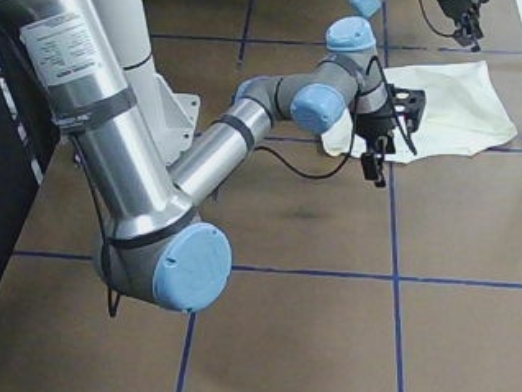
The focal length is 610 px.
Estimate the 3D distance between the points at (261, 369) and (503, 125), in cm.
86.8
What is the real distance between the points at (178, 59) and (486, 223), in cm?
93.7
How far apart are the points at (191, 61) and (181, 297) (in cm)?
110.5
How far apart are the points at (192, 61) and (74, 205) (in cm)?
57.0
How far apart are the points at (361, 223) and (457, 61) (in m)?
0.658
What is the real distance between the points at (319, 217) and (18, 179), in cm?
68.3
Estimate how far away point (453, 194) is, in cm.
137.6
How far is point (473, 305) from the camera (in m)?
1.199
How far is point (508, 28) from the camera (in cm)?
176.2
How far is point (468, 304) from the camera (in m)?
1.205
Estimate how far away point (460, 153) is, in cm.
144.4
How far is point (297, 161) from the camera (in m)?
1.440
